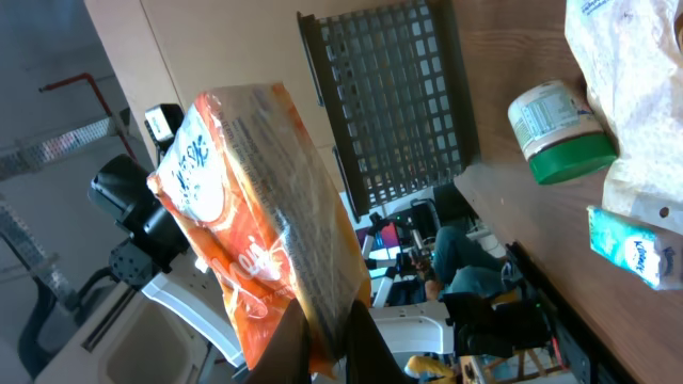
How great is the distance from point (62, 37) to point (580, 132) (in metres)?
4.086

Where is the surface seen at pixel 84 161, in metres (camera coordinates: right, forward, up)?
(-2.473, 3.345, 0.280)

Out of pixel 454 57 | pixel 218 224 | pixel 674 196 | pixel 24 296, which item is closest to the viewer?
pixel 218 224

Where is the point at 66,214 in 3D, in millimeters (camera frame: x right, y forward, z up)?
(-2535, 3198, -230)

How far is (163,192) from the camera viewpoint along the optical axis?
0.391 feet

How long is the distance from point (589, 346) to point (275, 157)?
0.514 metres

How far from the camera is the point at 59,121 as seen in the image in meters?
3.232

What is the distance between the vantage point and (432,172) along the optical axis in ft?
2.420

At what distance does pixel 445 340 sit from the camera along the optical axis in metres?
0.528

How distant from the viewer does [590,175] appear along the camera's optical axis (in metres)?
0.339

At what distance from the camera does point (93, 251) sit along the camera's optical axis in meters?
3.377

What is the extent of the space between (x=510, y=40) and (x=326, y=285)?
18.11 inches

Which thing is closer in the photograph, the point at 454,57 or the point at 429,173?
the point at 454,57

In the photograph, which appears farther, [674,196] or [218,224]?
[674,196]

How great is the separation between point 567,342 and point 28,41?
4247 mm

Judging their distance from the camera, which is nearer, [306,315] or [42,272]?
[306,315]

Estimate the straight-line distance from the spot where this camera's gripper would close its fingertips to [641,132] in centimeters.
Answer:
25.8

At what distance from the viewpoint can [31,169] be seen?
9.937 feet

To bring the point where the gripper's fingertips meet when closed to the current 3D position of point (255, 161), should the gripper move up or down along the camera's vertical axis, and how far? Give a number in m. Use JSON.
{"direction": "up", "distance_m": 0.042}

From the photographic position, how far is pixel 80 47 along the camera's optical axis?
3.133 metres

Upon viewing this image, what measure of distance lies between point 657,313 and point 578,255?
105mm

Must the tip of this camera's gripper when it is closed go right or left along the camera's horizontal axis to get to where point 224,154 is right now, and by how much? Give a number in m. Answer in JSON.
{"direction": "left", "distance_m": 0.029}

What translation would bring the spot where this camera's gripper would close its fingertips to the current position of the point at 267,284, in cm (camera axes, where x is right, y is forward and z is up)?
(-2.2, 1.5, 0.5)

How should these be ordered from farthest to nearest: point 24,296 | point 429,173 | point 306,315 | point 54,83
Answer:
point 54,83 → point 24,296 → point 429,173 → point 306,315

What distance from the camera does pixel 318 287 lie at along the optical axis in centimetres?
8.6

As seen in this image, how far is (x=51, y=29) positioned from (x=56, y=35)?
0.055m

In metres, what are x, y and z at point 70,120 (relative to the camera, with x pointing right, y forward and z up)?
(-2.545, 3.261, 0.669)
